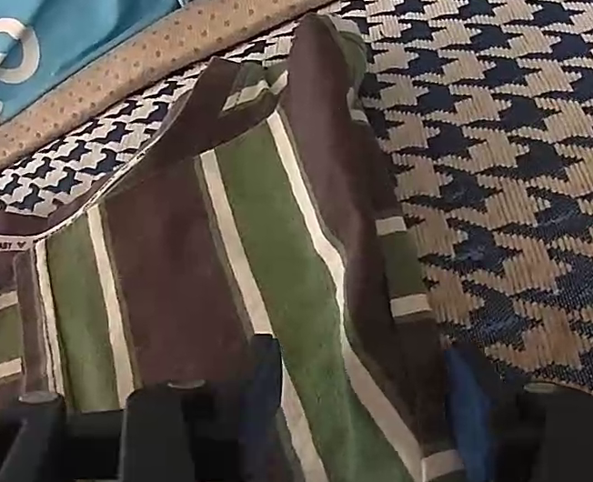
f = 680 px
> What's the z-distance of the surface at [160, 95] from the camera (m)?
Roughly 0.326 m from the viewpoint.
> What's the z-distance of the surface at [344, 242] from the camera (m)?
Roughly 0.190 m from the viewpoint.
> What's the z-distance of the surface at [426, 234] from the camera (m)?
Roughly 0.195 m from the viewpoint.
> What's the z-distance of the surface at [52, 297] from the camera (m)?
Roughly 0.241 m from the viewpoint.
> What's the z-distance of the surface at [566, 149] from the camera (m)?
Roughly 0.188 m from the viewpoint.
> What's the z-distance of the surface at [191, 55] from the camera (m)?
Roughly 0.326 m from the viewpoint.
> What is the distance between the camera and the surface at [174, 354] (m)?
Roughly 0.205 m.
